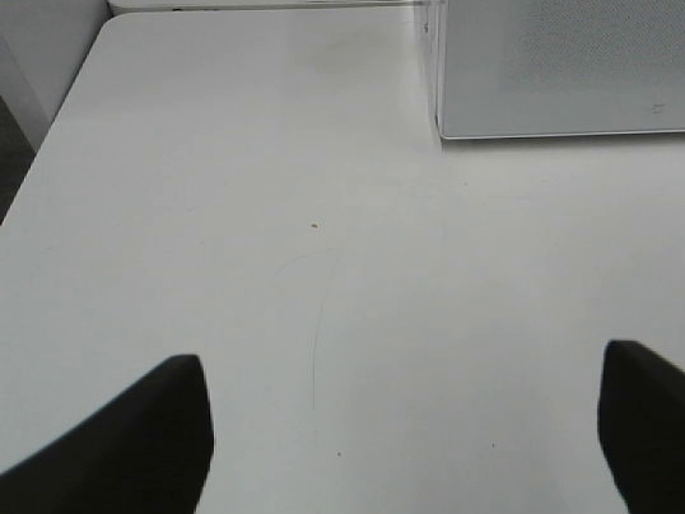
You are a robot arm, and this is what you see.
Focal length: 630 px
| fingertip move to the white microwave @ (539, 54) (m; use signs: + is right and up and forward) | [0.10, 0.04, 0.39] |
